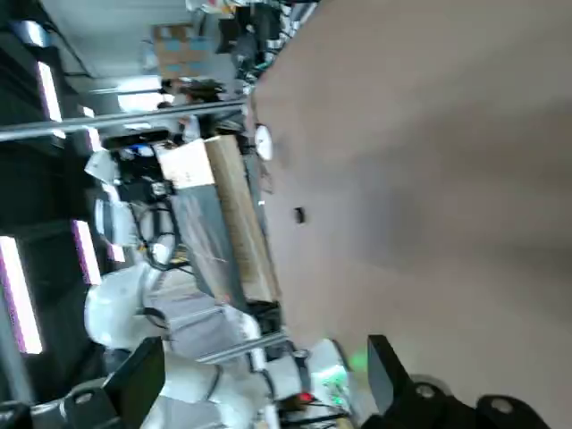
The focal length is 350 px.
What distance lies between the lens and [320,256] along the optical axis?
1102mm

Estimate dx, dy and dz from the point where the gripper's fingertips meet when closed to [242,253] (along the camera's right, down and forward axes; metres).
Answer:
(-0.039, -0.015, 0.214)

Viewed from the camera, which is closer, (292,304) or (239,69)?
(239,69)

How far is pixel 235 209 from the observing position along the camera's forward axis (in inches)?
14.25

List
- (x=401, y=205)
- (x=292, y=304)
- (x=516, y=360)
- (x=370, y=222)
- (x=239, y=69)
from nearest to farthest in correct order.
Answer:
(x=516, y=360)
(x=401, y=205)
(x=370, y=222)
(x=239, y=69)
(x=292, y=304)

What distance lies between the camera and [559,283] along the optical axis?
39.7cm

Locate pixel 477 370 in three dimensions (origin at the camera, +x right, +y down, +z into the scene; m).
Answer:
(0.302, 0.245, 0.544)

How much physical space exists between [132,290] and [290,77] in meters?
0.751

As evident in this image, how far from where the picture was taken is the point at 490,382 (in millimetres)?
524

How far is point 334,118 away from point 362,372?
2.276 feet

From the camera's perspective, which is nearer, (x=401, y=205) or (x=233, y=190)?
(x=233, y=190)

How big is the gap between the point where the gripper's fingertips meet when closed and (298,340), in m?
1.515

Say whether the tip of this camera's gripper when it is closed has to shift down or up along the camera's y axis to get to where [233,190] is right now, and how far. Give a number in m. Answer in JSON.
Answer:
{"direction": "up", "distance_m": 0.081}

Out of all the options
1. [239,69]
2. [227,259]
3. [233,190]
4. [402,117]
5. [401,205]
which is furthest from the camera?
[239,69]

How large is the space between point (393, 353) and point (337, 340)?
3.471 ft

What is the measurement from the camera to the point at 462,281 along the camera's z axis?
21.31 inches

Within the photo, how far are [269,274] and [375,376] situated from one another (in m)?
0.259

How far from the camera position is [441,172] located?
54.1 centimetres

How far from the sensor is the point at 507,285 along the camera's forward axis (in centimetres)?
46.4

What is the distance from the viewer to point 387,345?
0.126 metres

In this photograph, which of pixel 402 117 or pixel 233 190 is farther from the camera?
pixel 402 117

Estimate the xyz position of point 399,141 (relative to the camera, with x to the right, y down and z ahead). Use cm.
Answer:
(20.3, -13.4, 62.1)

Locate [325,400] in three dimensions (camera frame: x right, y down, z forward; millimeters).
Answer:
(119, 569, 1058)

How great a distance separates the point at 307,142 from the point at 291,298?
77.6 centimetres

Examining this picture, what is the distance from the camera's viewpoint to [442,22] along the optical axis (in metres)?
0.481

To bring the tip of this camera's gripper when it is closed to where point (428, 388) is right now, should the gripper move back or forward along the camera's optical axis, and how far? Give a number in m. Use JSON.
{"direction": "back", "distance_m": 0.061}

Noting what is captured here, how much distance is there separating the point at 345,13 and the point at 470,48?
349mm
